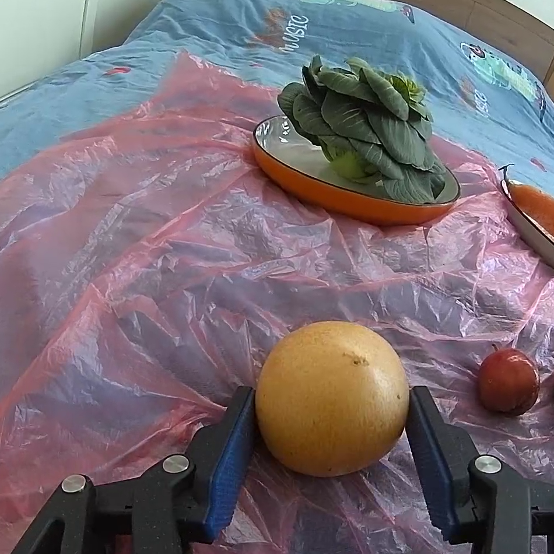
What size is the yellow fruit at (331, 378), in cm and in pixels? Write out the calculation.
Actual size ≈ 4.8 cm
Opposite edges: (331, 321), (331, 475)
Apparent size = 475 − 321 = 154 px
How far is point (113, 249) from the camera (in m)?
0.137
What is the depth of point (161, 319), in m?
0.121
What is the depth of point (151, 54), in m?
0.450
